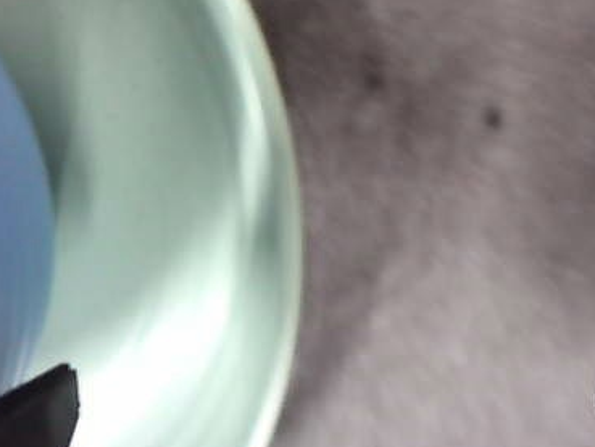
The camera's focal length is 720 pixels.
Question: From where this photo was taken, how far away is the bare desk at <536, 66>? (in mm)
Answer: around 131 millimetres

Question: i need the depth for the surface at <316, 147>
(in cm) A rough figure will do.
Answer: around 15 centimetres

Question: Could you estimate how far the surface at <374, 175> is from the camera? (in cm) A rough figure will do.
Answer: around 14 centimetres

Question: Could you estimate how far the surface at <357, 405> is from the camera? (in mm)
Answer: around 153 millimetres

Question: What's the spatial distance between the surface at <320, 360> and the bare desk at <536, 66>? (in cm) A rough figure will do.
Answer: around 7 centimetres

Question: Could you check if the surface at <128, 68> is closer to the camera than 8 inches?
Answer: yep

